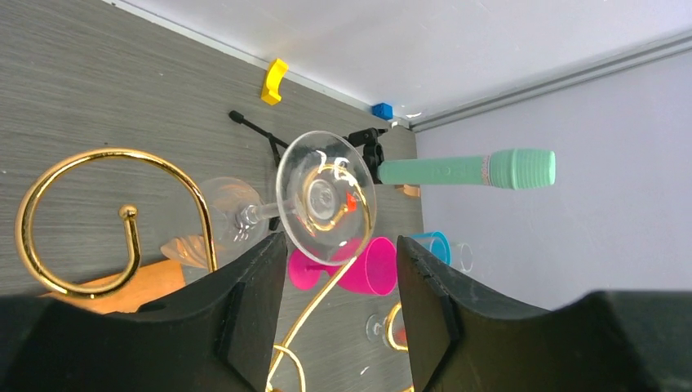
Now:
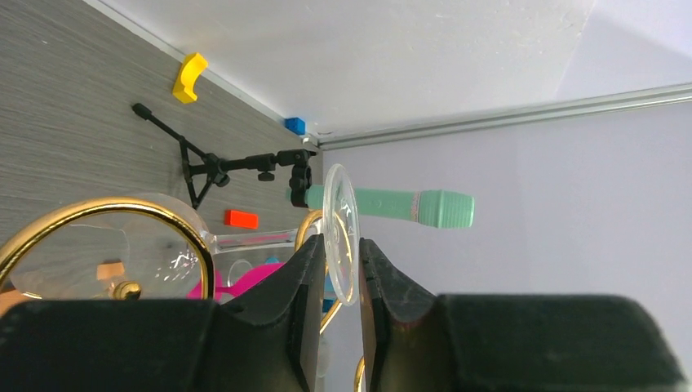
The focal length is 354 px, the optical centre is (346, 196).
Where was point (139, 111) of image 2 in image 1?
[234, 117]
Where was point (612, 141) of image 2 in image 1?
out of view
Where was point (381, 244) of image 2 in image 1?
[485, 222]
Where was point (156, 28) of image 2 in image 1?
[242, 45]
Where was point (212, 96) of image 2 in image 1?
[296, 95]
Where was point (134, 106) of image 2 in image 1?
[230, 113]
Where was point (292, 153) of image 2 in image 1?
[361, 134]
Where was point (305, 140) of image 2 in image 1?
[394, 123]
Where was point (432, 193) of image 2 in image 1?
[503, 153]
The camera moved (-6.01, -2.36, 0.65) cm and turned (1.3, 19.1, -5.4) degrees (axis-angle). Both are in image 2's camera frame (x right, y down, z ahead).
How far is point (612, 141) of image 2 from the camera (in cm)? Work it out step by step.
Same point in image 1: out of view, so can't triangulate
Depth ≈ 76.7 cm
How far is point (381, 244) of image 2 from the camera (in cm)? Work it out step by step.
Same point in image 1: (485, 222)
Lens distortion: small
Corrected for the turn = (485, 222) rotated by (-1.3, -19.1, 5.4) degrees = (358, 235)
Parallax in x = 358 − 381 = -23 px
Pixels from centre = 358 − 346 = 12 px
Depth = (focal length × move right − pixels from centre × move ahead) ÷ parallax = (354 × (-6.01) − 12 × 0.65) ÷ (-23) = (-2127.54 − 7.8) ÷ (-23) = -2135.34 ÷ (-23) = 92.8 cm
